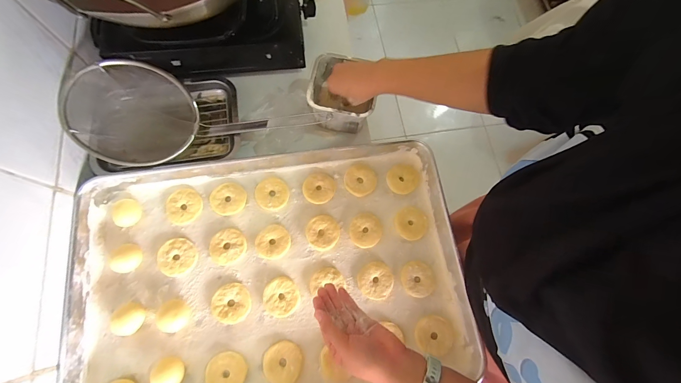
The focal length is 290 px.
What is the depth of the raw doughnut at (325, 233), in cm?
52.3
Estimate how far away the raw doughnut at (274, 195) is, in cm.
54.1
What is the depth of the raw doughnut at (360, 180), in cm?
55.6
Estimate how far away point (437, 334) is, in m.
0.476
